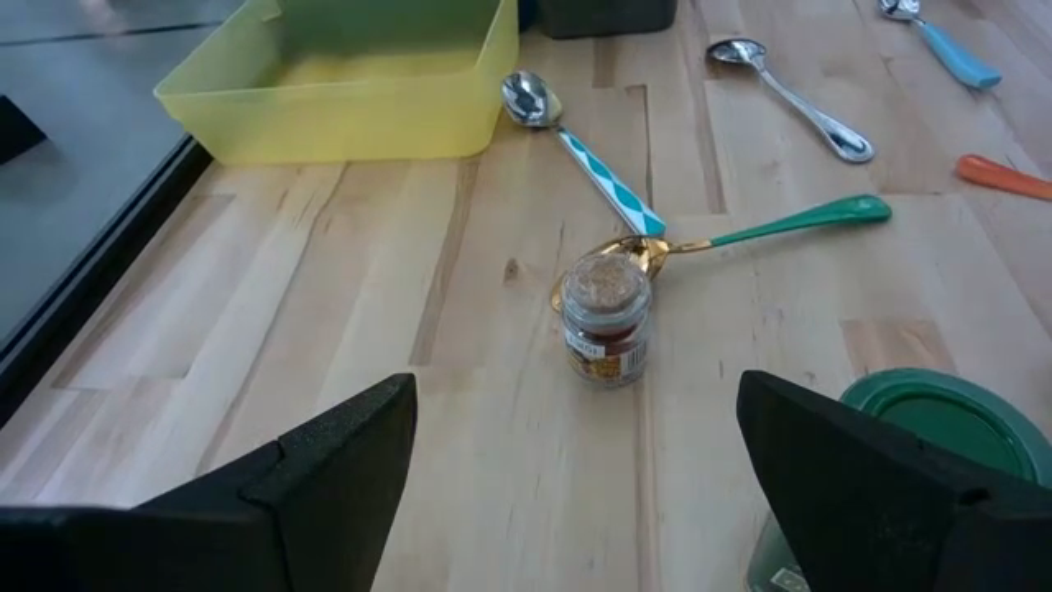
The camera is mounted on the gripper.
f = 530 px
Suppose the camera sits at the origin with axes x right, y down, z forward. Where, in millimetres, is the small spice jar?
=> 31, -7, 222
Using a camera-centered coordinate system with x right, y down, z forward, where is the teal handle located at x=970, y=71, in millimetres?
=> 300, -157, 359
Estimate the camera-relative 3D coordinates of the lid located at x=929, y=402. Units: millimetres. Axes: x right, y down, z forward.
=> 93, 24, 123
